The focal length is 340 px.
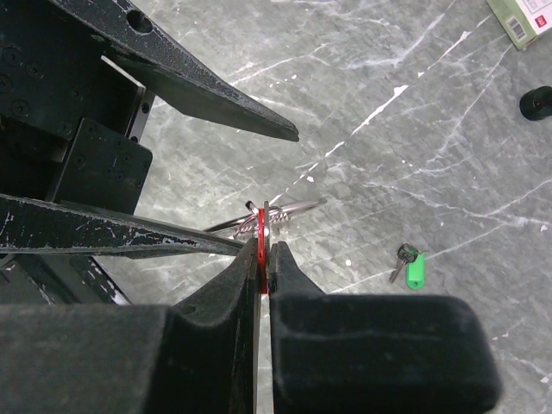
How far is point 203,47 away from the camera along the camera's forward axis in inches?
16.23

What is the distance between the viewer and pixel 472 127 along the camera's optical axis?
0.44 metres

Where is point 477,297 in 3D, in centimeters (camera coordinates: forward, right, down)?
(42.8, 24.8, 11.9)

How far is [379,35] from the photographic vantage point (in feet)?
1.42

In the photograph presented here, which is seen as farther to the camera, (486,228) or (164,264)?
(486,228)

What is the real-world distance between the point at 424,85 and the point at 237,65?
24.0 centimetres

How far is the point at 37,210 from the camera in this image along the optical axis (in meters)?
0.12

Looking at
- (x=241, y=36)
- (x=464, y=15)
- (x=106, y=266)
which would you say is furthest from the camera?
(x=464, y=15)

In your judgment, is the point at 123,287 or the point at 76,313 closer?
the point at 76,313

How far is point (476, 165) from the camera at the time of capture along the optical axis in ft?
1.43

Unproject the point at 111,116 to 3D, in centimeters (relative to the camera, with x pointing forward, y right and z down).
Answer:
(16.8, -8.5, -4.4)

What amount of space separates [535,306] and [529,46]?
0.34 m

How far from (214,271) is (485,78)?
1.403 ft

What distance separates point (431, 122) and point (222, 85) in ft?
1.19

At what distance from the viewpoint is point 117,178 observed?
172mm

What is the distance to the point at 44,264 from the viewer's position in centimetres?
38.1

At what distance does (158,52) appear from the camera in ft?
0.44

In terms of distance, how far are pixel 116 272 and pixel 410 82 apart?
1.415 ft

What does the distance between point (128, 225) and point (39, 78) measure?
0.209 ft

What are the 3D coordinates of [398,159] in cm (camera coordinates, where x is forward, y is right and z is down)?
(42.7, 14.6, -5.6)

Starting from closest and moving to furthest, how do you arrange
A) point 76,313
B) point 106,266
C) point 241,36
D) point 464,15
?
1. point 76,313
2. point 106,266
3. point 241,36
4. point 464,15

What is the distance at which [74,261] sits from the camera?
0.38m

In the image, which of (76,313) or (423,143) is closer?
(76,313)
